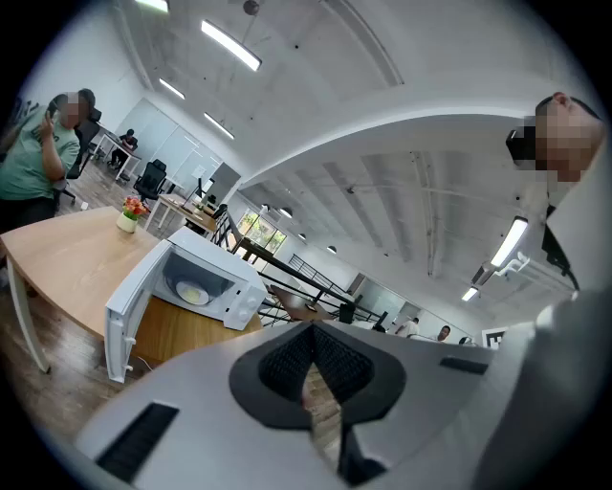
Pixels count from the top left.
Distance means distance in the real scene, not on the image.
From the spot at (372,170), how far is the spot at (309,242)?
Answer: About 4.41 metres.
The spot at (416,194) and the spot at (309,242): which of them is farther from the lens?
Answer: The more distant is the spot at (309,242).
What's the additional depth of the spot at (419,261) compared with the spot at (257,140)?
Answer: About 0.73 metres.
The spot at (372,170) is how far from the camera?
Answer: 2.60 metres.
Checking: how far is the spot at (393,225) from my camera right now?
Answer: The spot at (393,225) sits about 3.56 metres away.
